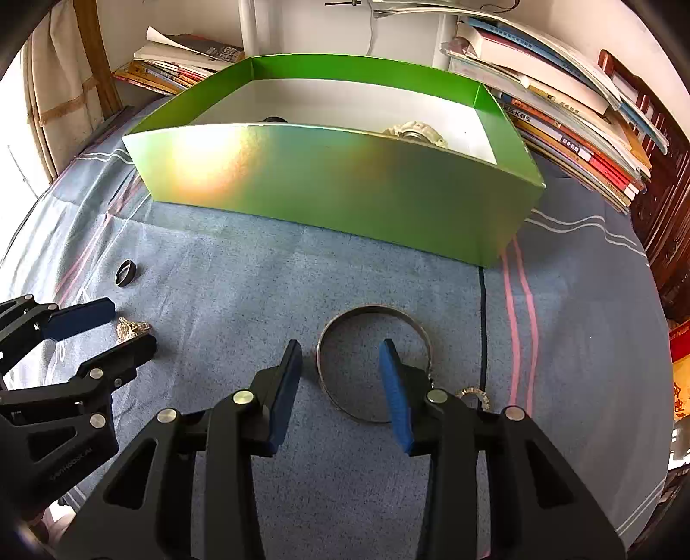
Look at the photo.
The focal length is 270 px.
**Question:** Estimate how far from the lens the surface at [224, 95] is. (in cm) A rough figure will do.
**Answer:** About 22 cm.

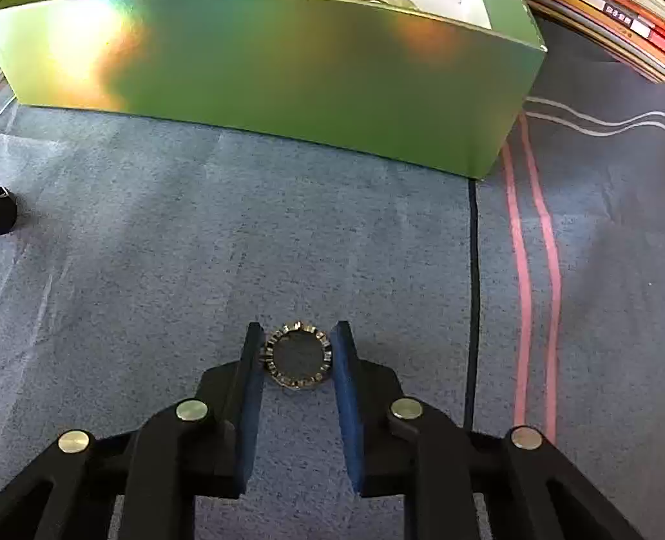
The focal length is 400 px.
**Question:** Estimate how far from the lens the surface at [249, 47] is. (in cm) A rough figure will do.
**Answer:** About 13 cm.

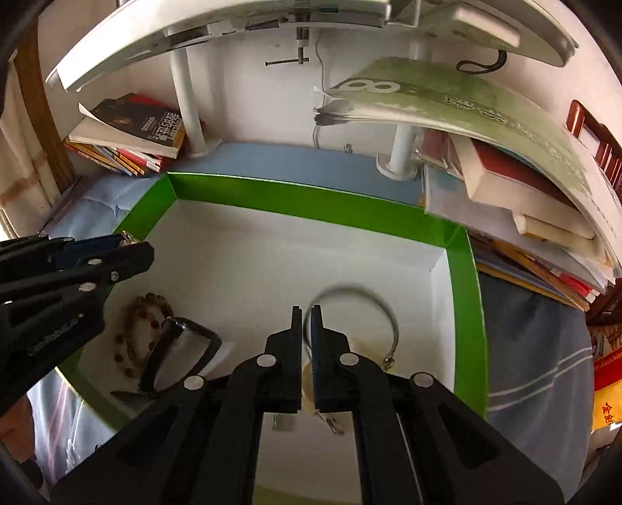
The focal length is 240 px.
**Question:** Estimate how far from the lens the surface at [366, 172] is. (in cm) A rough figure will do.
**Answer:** About 34 cm.

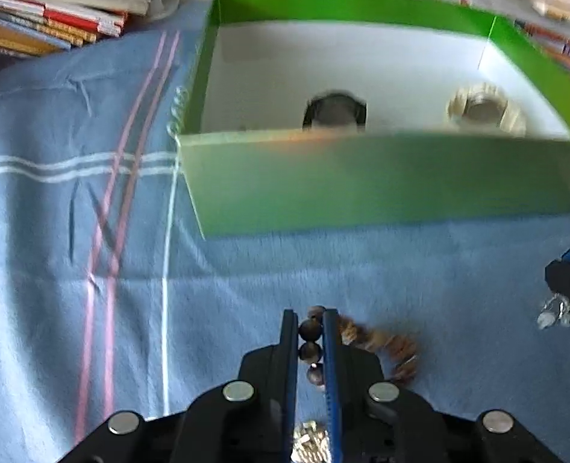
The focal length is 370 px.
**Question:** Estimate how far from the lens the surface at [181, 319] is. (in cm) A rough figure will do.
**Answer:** About 18 cm.

